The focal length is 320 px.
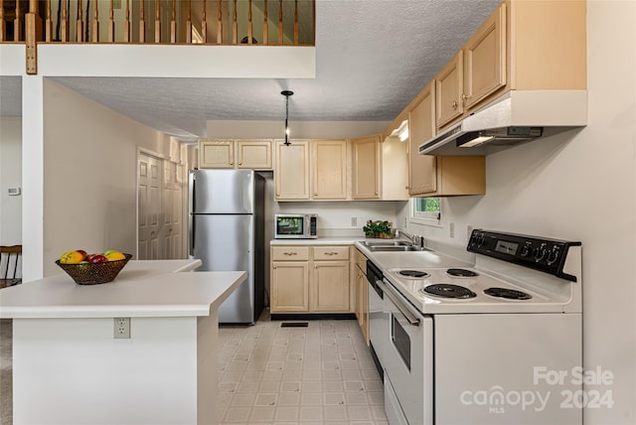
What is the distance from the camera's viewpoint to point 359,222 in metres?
4.34

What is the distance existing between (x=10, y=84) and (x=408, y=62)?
11.9ft

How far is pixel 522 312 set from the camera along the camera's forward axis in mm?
1320

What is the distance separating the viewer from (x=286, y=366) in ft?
8.89

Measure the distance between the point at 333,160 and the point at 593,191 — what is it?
9.49ft

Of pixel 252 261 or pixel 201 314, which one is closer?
pixel 201 314

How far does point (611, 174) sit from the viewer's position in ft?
4.03

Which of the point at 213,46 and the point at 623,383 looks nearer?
the point at 623,383

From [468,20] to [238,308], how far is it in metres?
3.33

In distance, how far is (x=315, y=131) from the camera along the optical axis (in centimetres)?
426

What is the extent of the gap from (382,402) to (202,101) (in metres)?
3.29

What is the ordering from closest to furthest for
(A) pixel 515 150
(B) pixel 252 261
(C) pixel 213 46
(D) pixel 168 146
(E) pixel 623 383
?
(E) pixel 623 383 → (A) pixel 515 150 → (C) pixel 213 46 → (B) pixel 252 261 → (D) pixel 168 146

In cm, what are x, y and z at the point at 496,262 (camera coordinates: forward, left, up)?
(192, -105, -30)

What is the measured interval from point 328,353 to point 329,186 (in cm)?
191

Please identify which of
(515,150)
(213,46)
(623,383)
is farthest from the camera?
(213,46)

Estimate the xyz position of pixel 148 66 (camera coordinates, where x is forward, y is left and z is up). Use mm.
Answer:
(2822, 1472, 1273)

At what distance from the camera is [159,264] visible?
2.13 m

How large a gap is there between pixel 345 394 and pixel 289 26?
4.81 metres

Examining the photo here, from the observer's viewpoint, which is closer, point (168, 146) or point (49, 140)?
point (49, 140)

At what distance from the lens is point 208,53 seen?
2814mm

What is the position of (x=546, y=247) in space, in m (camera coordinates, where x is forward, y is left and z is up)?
(1.45, -1.02, -0.16)

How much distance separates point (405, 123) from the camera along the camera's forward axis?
276 centimetres

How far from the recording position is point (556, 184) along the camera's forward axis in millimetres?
1508
